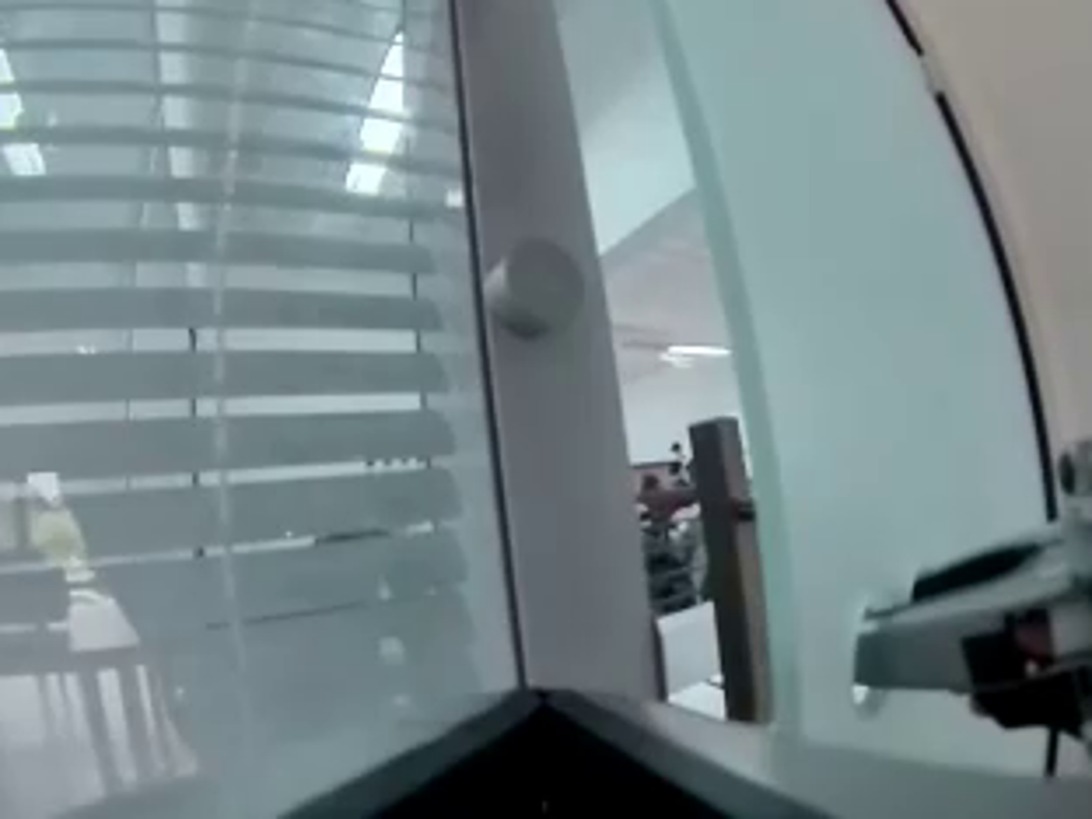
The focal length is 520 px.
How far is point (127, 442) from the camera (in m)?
0.120
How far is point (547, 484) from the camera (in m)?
0.150
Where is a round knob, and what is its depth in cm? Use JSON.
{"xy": [530, 288], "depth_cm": 15.2}
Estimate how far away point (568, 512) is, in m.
0.150
